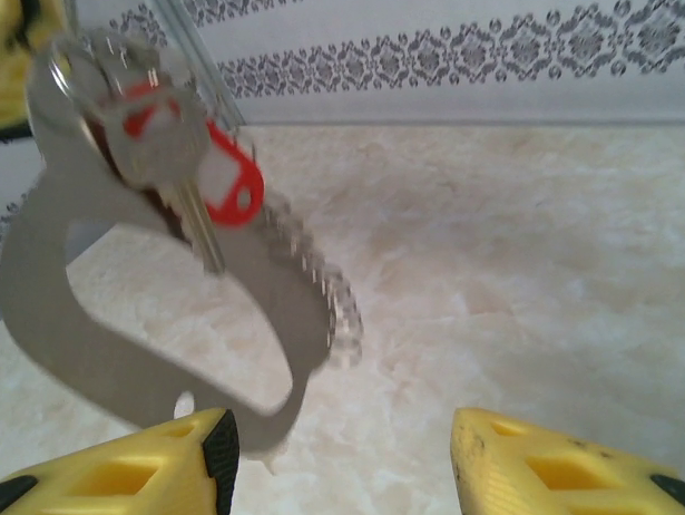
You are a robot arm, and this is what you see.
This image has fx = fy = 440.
Operator: What's the z-distance of point 311,38 from the camera?
Robot: Roughly 637 mm from the viewpoint.
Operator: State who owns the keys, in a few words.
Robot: Can't tell from the photo
Operator: how far point 346,430 from the key near 172,155
Robot: My estimate is 250 mm.
Operator: Tell me how far into the scene point 346,430 sits, measured from the camera.
Robot: 304 mm.
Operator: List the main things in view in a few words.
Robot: Keys, red tag, grey metal piece, chain, yellow gripper fingers, patterned wall
Operator: In this picture, how far from the camera is the key near 172,155?
Robot: Approximately 106 mm.
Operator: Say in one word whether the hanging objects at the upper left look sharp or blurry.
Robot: Blurry
